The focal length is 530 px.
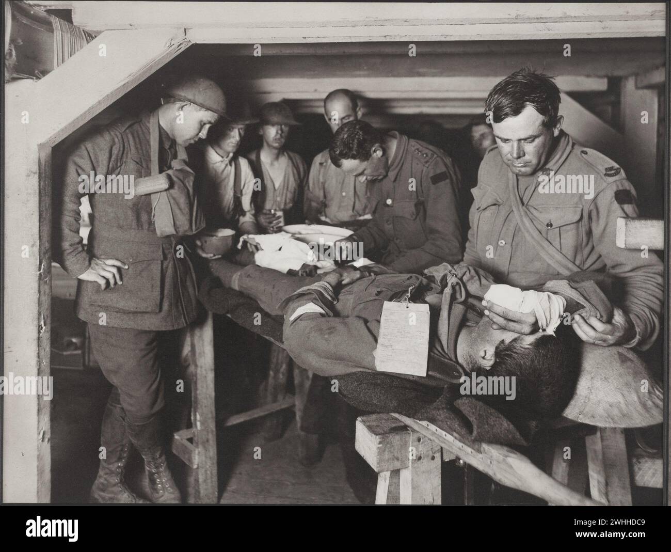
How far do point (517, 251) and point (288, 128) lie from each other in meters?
1.88

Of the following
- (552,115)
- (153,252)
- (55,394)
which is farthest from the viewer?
(55,394)

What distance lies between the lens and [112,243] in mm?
2615

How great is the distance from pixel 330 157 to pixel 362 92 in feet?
2.77

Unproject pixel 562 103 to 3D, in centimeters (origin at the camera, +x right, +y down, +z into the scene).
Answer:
(141, -108, 329)

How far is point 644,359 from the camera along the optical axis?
2.09m

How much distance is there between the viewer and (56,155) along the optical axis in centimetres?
245

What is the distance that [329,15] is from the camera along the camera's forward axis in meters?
2.29

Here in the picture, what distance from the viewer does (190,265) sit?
285 cm

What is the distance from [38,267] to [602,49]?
3172mm

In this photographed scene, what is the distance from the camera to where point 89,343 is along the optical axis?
13.0 feet

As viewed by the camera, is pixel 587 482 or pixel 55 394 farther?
pixel 55 394

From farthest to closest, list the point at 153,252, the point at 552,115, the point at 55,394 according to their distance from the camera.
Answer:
1. the point at 55,394
2. the point at 153,252
3. the point at 552,115

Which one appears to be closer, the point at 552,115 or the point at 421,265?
the point at 552,115

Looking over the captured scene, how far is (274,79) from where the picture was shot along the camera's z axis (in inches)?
136

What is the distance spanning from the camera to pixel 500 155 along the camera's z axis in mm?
2262

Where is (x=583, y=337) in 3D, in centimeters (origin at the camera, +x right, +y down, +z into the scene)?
(84, 21, 178)

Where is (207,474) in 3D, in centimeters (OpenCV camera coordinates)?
(-74, 115, 306)

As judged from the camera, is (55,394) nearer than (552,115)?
No

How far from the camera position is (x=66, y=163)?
8.07 feet

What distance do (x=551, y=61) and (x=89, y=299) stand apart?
118 inches

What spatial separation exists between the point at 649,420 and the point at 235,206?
8.16 feet

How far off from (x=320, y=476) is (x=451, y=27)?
8.90 ft
